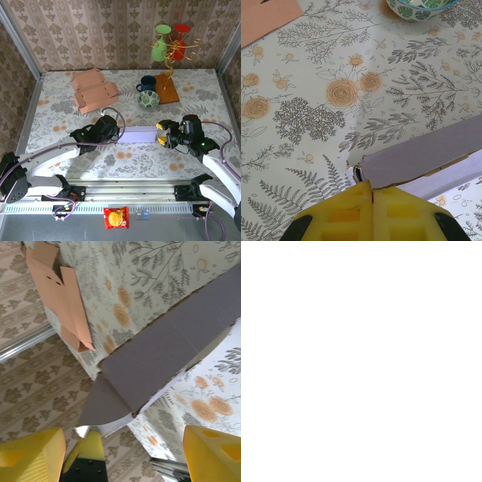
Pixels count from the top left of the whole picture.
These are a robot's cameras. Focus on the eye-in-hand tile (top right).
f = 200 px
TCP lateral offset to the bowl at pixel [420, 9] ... right 6.3 cm
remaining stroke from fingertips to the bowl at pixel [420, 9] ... 21.7 cm
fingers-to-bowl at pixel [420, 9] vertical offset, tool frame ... up 9.2 cm
